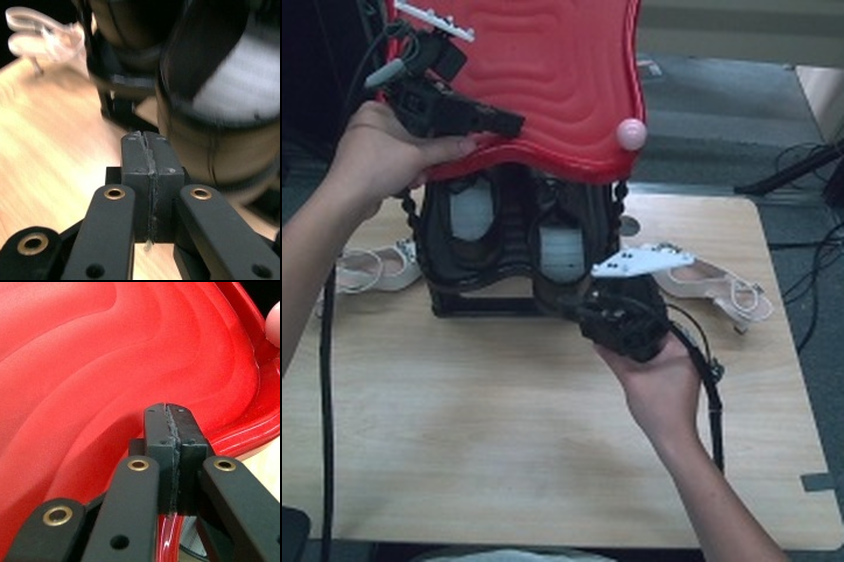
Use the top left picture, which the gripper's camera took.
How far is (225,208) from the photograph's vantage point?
0.222ft

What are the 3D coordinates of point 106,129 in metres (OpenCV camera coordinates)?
(-0.047, -0.014, 0.357)

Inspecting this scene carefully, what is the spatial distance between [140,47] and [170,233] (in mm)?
175

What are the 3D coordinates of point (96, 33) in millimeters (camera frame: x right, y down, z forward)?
(-49, -118, 277)

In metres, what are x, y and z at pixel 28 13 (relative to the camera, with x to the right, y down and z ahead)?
(-0.174, -0.198, 0.382)

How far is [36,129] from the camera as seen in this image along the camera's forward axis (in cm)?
37.0

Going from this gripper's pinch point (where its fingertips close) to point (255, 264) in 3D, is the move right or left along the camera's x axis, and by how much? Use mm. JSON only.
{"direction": "right", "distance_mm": 22}

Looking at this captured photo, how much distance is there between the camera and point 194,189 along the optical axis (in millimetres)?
76

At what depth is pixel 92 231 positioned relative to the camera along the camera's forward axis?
5.6 cm

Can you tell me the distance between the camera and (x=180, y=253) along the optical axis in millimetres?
76

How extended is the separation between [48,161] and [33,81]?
18.3cm

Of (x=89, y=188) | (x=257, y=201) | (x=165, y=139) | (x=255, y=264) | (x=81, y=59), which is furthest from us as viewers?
(x=81, y=59)

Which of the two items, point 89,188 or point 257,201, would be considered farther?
point 89,188

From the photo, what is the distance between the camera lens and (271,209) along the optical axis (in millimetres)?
261

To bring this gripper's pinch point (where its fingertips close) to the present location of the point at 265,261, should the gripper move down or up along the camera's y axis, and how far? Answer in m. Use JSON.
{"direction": "down", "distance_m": 0.017}

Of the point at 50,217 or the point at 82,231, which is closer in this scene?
the point at 82,231

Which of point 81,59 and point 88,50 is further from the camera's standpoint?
point 81,59

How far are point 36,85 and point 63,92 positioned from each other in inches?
2.30

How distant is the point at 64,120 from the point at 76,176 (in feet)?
0.333

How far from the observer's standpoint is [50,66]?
45.7 centimetres

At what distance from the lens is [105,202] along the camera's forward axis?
0.067 m

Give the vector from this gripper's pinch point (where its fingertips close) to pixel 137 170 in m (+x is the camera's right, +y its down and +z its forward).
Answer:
(-0.002, 0.003, -0.032)

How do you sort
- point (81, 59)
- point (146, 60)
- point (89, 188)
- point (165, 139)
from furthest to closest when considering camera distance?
point (81, 59)
point (89, 188)
point (146, 60)
point (165, 139)

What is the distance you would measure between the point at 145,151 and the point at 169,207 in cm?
2.3

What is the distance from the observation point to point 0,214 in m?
0.295

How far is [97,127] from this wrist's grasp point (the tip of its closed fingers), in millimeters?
258

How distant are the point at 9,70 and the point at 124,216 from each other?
496 millimetres
